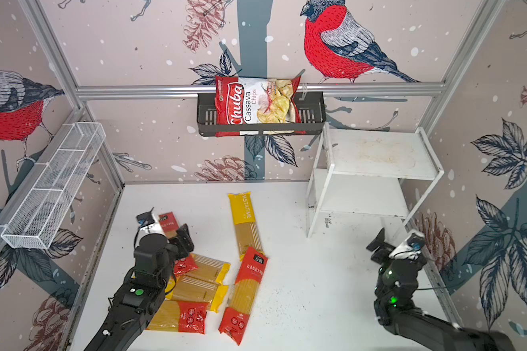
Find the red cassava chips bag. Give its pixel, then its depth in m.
(249, 104), 0.887 m
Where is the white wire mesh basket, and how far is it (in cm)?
(35, 221), 71.7 cm
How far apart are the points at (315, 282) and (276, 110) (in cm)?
55.8
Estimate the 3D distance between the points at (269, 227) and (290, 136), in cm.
36.9
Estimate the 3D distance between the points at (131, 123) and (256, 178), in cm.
54.6
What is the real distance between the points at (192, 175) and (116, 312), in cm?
79.8
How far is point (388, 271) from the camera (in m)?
0.672
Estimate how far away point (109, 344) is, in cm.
48.0
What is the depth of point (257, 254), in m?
0.960
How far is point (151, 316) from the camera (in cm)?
57.6
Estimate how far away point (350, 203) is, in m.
0.952
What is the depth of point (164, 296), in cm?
61.4
